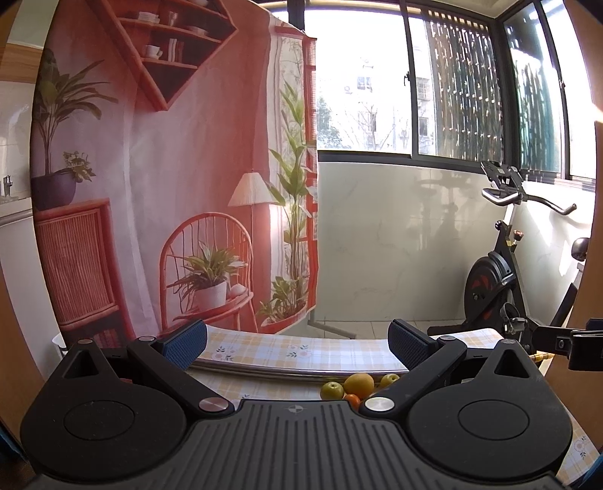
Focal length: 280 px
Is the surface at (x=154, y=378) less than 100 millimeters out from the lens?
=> Yes.
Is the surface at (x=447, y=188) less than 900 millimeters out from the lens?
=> No.
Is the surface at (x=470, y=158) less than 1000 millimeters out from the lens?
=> No.
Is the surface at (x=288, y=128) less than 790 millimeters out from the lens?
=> No.
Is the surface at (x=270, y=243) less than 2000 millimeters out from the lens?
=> Yes.
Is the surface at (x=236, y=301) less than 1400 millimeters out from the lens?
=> Yes.
